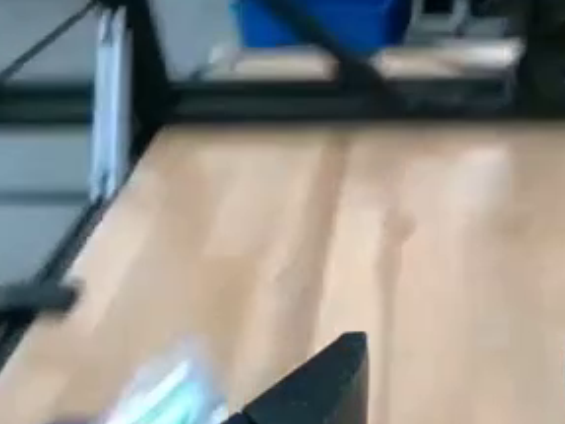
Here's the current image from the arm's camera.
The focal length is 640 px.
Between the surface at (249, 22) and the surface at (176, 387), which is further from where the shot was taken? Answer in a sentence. Seen from the camera, of the surface at (176, 387) and the surface at (249, 22) the further one is the surface at (249, 22).
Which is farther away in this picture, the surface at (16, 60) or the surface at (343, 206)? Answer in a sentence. Between the surface at (16, 60) and the surface at (343, 206), the one lying at greater depth is the surface at (16, 60).
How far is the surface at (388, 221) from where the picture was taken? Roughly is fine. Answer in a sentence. The camera sees the surface at (388, 221) at a depth of 47 cm.
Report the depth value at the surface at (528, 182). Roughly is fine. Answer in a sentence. The distance between the lens and the surface at (528, 182) is 48 cm.
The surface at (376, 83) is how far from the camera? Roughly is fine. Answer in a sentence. Looking through the camera, the surface at (376, 83) is about 57 cm away.
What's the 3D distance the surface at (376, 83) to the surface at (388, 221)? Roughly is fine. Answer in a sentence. The surface at (376, 83) and the surface at (388, 221) are 16 cm apart.
